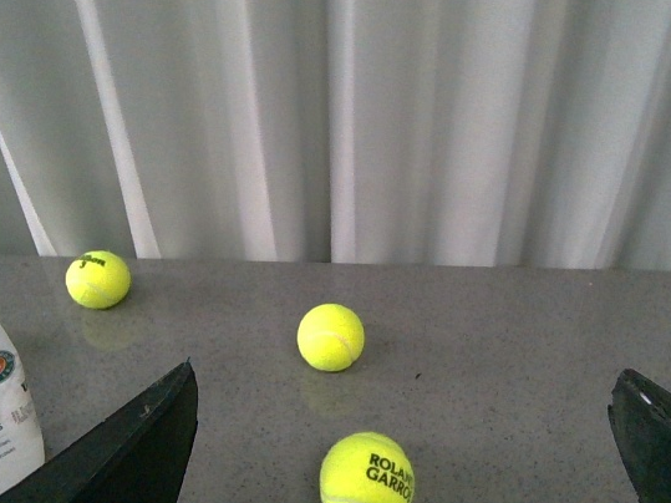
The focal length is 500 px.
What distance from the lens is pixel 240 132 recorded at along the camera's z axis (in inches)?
24.68

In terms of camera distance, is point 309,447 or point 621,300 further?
point 621,300

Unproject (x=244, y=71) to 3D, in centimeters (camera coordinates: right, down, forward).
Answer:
(-10.4, -20.6, 58.0)

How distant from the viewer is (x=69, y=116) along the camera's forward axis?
659 mm

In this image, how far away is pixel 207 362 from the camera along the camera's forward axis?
0.522 m

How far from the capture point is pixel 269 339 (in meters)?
0.554

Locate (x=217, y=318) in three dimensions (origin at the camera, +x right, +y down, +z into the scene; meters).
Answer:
(-0.140, 0.080, 0.593)

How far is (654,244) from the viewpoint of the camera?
0.716 meters

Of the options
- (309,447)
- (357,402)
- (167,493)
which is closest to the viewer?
(167,493)

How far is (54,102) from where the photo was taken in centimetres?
64.4

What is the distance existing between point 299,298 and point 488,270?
0.880 ft

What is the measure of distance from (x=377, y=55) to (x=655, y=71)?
0.317 metres

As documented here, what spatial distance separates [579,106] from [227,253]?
52.4cm

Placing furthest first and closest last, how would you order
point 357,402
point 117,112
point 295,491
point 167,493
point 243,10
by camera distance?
point 117,112, point 243,10, point 357,402, point 295,491, point 167,493

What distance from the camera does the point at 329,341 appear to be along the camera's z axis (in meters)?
0.474

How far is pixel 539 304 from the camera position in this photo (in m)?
0.613

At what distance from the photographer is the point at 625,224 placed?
695 millimetres

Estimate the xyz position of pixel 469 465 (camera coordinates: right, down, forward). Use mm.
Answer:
(112, 178, 401)

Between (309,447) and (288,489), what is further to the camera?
(309,447)

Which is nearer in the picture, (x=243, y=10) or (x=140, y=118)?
(x=243, y=10)

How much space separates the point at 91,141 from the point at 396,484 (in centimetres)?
58.8

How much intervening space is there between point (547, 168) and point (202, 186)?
18.73 inches
